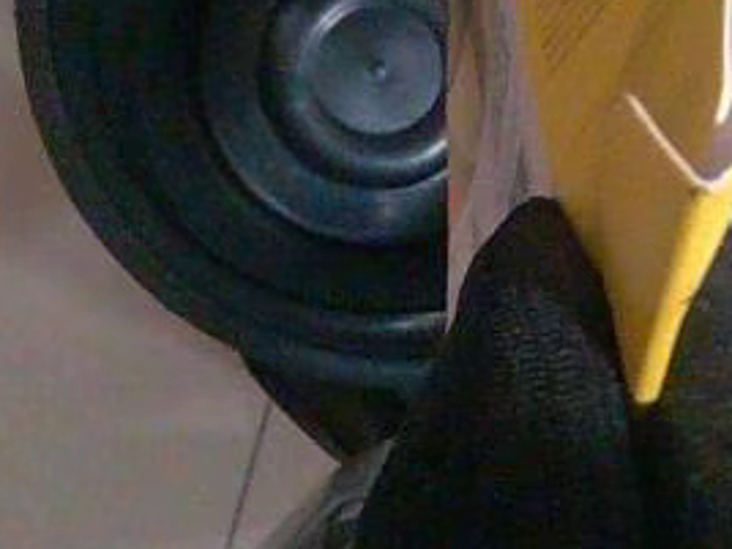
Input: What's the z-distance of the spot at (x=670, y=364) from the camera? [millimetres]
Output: Depth: 66 millimetres.
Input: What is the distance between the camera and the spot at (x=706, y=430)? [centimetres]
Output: It's 6.1 centimetres away.
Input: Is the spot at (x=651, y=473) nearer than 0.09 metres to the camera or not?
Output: Yes
